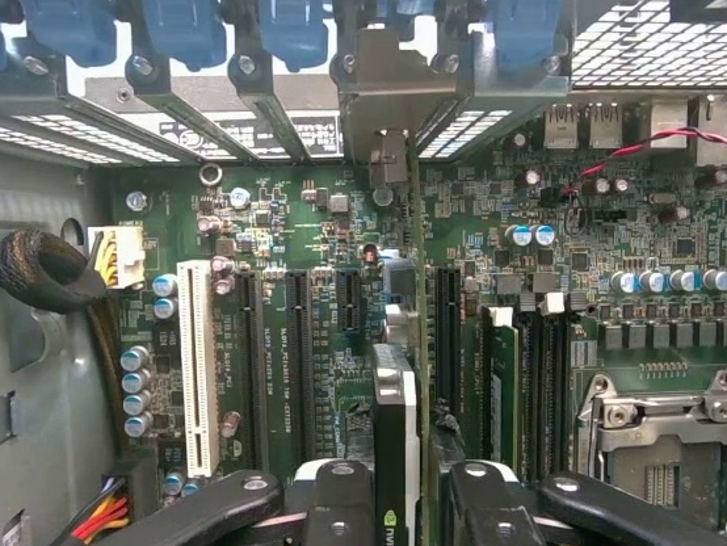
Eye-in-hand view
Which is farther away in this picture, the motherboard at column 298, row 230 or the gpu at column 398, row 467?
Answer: the motherboard
